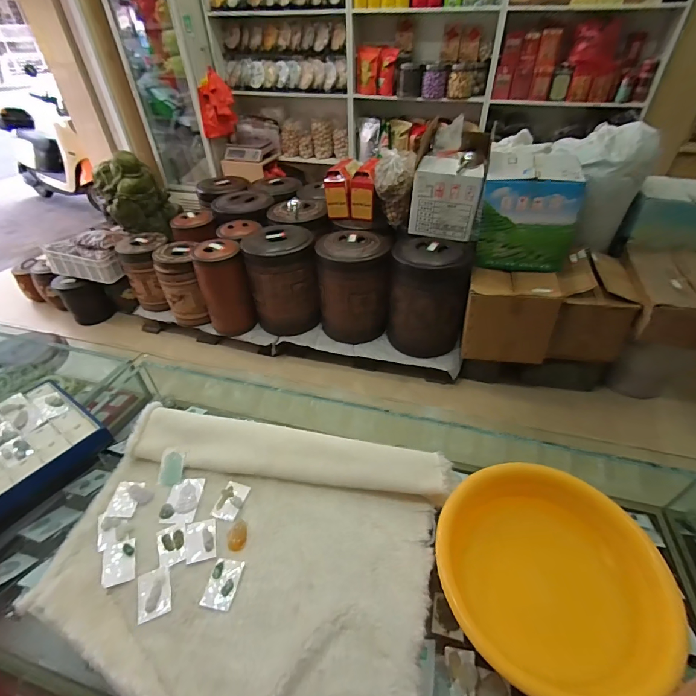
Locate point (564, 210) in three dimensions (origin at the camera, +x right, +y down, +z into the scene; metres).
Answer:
(0.884, -0.561, 1.513)

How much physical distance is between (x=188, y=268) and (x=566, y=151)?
6.453 feet

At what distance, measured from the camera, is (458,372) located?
196.1 cm

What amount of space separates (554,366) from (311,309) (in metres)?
1.418

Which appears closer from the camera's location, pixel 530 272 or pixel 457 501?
pixel 457 501

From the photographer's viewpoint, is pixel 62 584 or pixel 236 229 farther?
pixel 236 229

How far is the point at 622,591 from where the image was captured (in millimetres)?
490

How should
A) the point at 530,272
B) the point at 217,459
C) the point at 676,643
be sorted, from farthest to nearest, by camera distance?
1. the point at 530,272
2. the point at 217,459
3. the point at 676,643

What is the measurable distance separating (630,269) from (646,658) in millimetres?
1713

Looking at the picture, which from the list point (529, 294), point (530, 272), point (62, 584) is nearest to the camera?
point (62, 584)

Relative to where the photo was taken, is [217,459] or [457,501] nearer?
[457,501]

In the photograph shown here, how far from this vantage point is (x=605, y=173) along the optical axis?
1.570m

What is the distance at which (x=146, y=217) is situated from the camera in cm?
243.9

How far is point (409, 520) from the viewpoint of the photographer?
0.605 meters

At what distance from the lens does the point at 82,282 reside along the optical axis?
2431mm

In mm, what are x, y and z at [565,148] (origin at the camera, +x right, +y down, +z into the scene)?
(1033, -944, 1766)

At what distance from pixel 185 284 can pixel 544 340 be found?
1903 mm

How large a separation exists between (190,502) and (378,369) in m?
1.561

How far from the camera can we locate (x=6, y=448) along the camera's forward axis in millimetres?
726

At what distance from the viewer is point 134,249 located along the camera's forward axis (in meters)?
2.241

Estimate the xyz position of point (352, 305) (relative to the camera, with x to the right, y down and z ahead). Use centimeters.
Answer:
(2.6, -22.1, 195.0)

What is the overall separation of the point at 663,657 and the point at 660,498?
0.432 meters

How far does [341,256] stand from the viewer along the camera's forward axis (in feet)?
5.938
